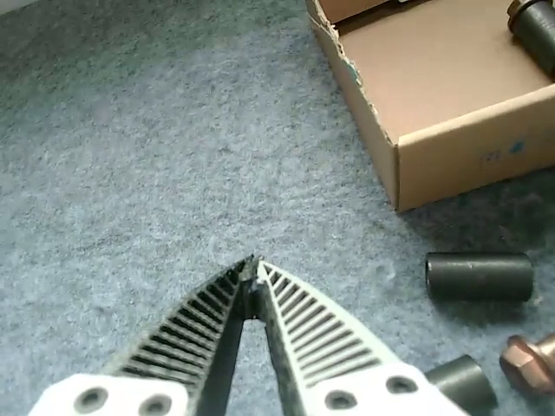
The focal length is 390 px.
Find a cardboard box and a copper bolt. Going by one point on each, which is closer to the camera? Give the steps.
Cardboard box: at (452, 104), depth: about 19.4 cm
Copper bolt: at (526, 363), depth: about 12.6 cm
Compare the depths: 12.6 < 19.4
Answer: copper bolt
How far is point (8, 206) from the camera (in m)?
0.26
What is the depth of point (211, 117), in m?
0.24
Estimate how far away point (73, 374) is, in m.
0.19
